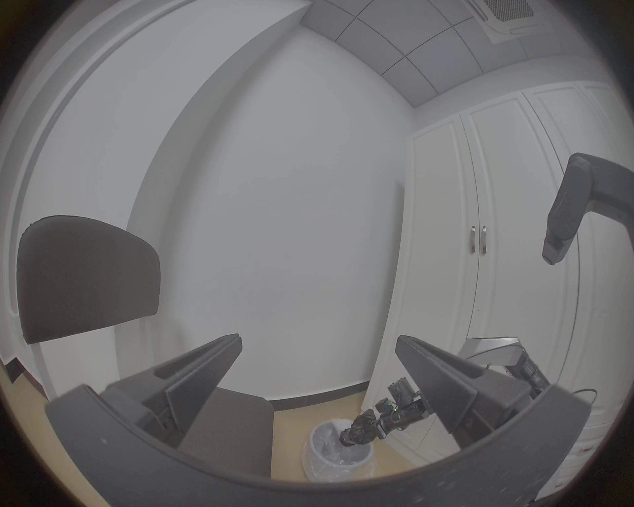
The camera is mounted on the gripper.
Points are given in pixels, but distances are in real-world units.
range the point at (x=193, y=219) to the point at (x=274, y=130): 587 mm
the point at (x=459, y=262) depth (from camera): 568 mm
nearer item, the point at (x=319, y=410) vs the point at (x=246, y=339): the point at (x=246, y=339)
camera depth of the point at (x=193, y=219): 582 mm
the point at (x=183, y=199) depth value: 560 mm
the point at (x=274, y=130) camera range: 738 mm
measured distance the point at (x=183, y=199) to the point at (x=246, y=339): 649 mm
